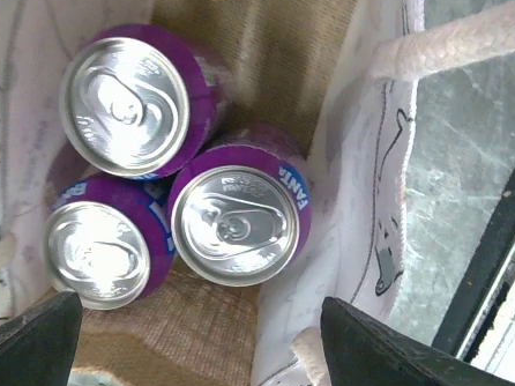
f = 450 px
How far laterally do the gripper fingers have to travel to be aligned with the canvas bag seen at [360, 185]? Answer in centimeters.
Around 6.1 centimeters to the right.

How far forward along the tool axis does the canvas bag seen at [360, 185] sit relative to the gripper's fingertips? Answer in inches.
Around 2.1 inches to go.

